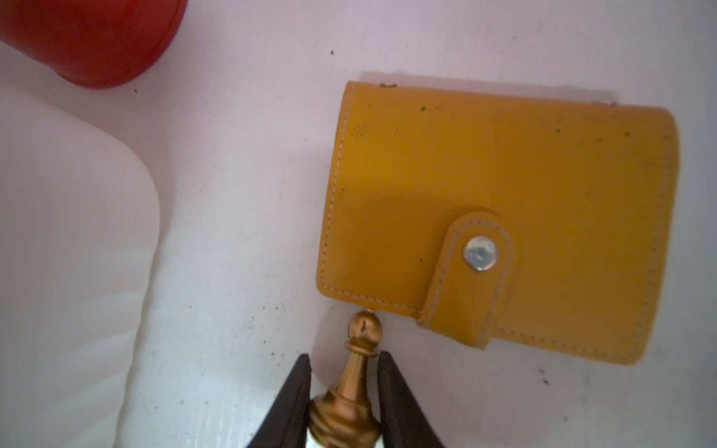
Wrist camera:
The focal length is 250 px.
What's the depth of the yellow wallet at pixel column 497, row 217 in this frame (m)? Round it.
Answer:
0.08 metres.
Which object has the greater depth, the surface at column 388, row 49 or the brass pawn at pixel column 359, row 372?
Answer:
The surface at column 388, row 49.
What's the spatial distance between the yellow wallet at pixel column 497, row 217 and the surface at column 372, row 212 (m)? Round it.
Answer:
0.04 metres.
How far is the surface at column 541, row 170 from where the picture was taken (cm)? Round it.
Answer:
8 centimetres.
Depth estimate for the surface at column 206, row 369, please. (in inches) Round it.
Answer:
4 inches.
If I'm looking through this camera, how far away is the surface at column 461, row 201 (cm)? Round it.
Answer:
8 centimetres.
